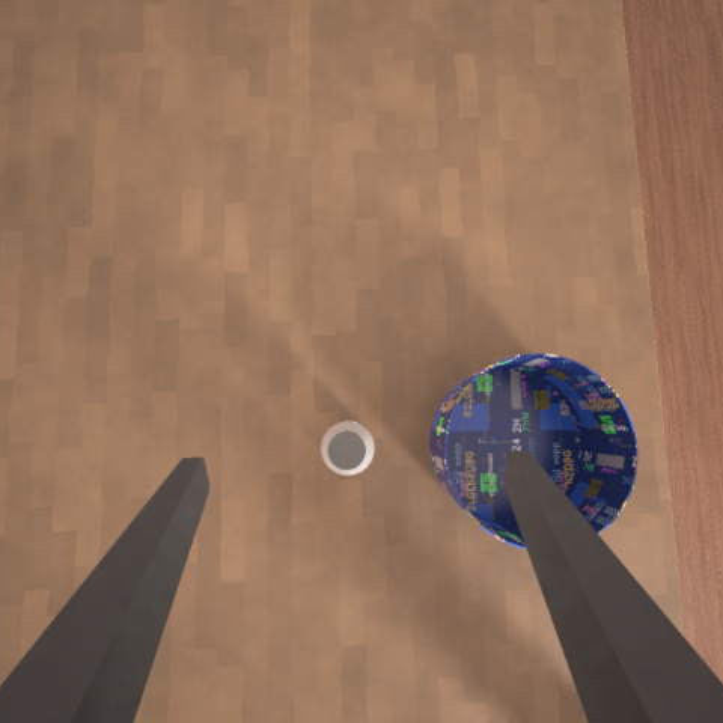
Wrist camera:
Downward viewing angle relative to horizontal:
83 deg
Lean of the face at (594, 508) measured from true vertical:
1 deg
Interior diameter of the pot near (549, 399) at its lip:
158 mm
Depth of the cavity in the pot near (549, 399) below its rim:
97 mm
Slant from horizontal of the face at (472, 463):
0 deg
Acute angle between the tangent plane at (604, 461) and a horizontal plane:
89 deg
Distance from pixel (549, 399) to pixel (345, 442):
240 mm
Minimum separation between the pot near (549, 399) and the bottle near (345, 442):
57 mm
